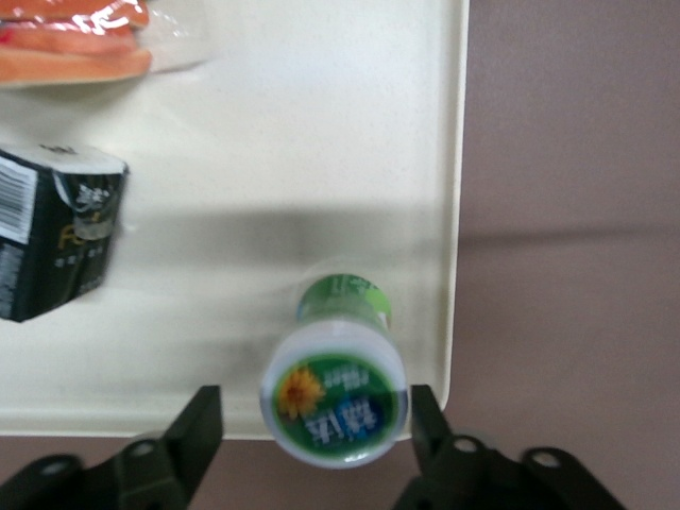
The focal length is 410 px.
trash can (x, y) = No trash can in this image.
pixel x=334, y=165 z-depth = 20.7 cm.
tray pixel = x=266, y=138
